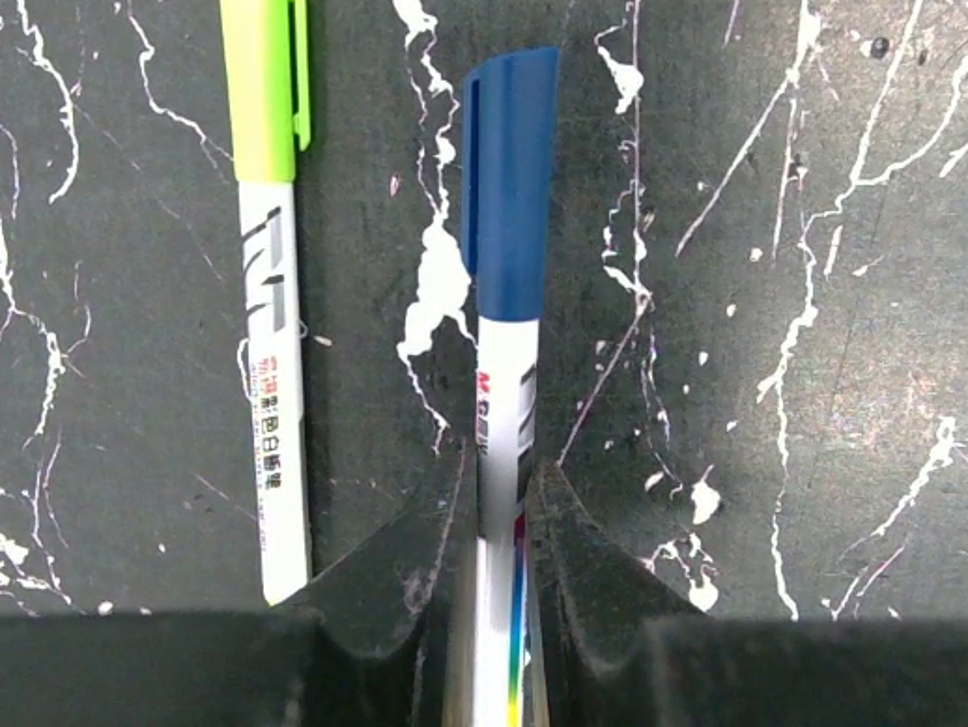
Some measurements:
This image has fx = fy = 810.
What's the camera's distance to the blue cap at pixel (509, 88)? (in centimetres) Maybe 12.2 centimetres.
